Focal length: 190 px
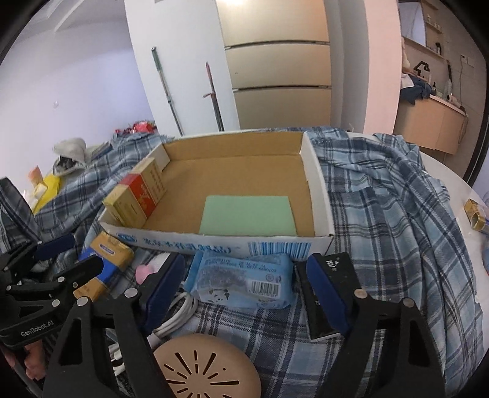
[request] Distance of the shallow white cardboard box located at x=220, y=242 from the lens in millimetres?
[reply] 144 millimetres
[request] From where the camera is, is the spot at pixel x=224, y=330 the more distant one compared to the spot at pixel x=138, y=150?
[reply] no
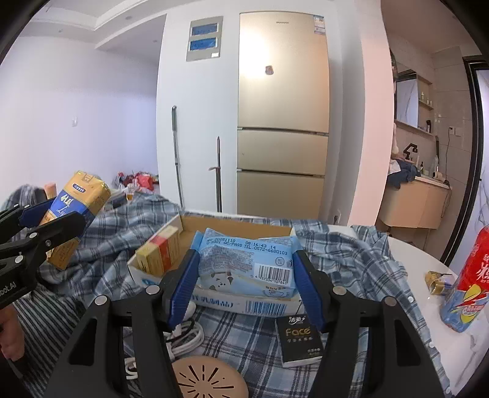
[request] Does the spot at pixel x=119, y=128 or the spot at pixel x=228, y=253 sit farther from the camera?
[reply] the spot at pixel x=119, y=128
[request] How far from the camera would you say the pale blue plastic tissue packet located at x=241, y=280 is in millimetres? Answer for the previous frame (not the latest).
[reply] 124 millimetres
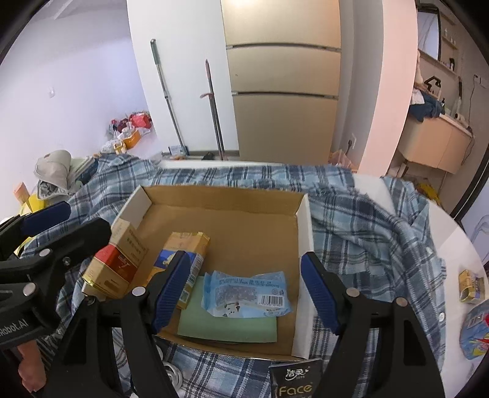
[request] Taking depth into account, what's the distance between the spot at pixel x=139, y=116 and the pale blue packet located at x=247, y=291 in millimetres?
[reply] 2983 millimetres
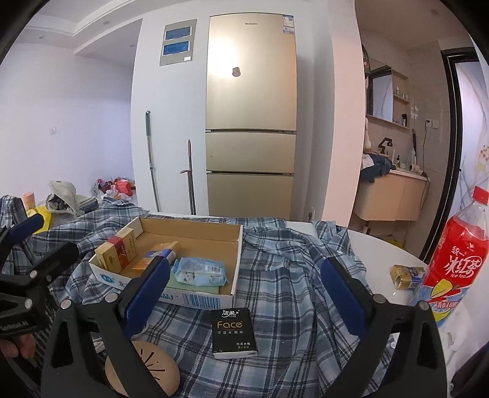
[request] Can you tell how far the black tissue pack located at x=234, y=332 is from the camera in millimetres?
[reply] 170 millimetres
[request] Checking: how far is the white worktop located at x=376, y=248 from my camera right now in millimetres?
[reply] 349 millimetres
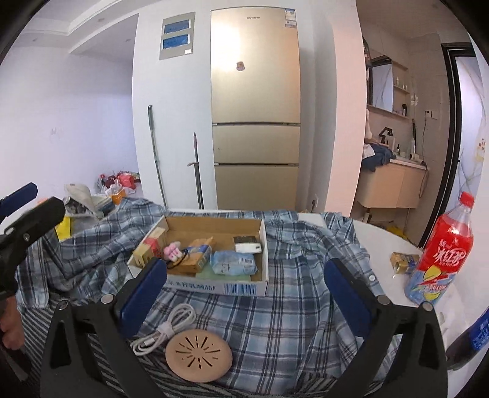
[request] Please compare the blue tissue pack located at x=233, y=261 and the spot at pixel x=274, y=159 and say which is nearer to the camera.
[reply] the blue tissue pack located at x=233, y=261
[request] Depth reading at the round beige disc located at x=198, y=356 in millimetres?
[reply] 161 millimetres
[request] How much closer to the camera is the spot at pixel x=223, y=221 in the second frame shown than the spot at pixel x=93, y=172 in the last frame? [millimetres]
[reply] 1865 millimetres
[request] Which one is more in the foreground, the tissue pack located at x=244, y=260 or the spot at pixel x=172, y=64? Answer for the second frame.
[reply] the tissue pack located at x=244, y=260
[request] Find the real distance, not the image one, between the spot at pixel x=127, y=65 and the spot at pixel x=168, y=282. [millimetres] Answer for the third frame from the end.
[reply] 3539 millimetres
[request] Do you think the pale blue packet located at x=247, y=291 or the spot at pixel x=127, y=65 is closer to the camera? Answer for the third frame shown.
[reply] the pale blue packet located at x=247, y=291
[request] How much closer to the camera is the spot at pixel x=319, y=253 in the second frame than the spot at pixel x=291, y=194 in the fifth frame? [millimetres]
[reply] 835 millimetres
